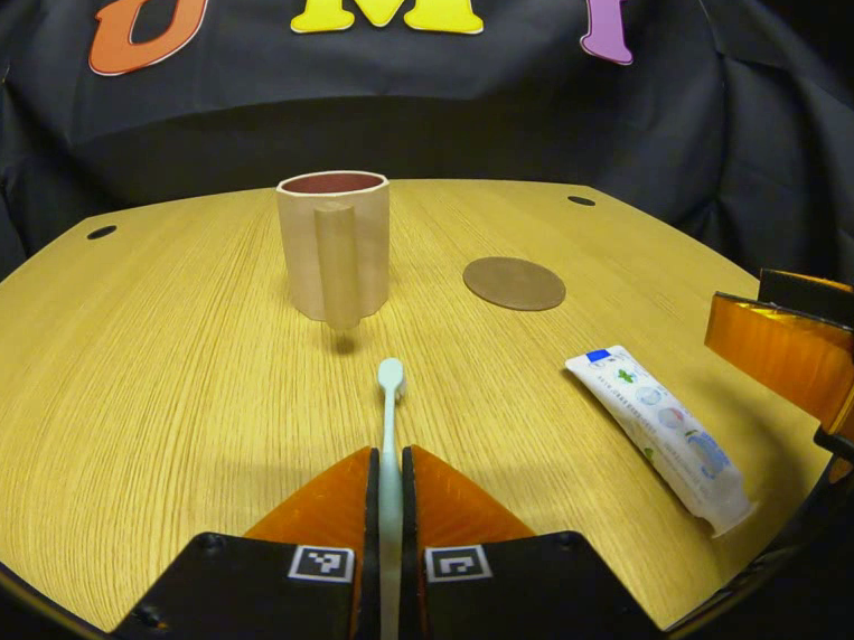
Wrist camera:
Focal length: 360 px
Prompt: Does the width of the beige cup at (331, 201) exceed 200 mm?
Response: No.

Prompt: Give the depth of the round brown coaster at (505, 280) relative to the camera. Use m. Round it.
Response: 0.30 m.

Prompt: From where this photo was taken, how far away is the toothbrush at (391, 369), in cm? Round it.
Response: 19 cm.

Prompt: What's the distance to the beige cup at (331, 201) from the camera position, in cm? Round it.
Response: 19 cm.

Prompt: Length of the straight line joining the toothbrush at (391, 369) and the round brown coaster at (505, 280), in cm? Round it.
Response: 16 cm.

